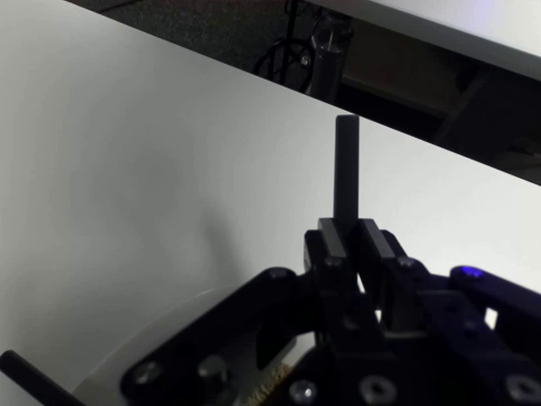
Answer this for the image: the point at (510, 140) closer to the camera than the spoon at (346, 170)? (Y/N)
N

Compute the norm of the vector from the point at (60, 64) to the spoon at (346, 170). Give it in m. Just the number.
0.316

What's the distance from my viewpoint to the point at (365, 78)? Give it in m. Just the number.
0.706

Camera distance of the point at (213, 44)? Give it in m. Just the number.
1.377

